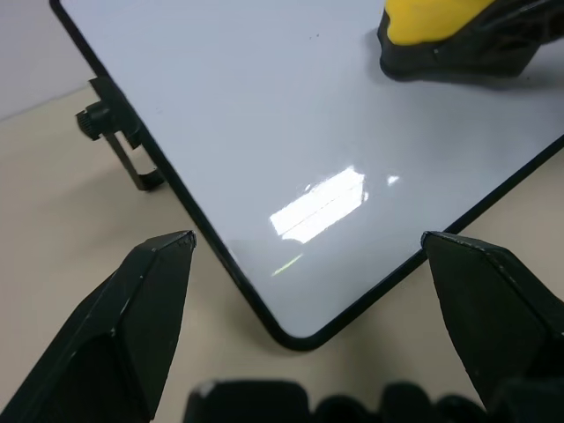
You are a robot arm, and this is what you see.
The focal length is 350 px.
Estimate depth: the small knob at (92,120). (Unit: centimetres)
14.0 cm
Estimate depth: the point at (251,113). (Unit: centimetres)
14.9 cm
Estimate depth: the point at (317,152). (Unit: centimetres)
14.7 cm
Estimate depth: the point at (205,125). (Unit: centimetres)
14.4 cm
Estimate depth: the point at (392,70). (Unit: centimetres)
16.3 cm
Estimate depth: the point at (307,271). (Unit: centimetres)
13.1 cm
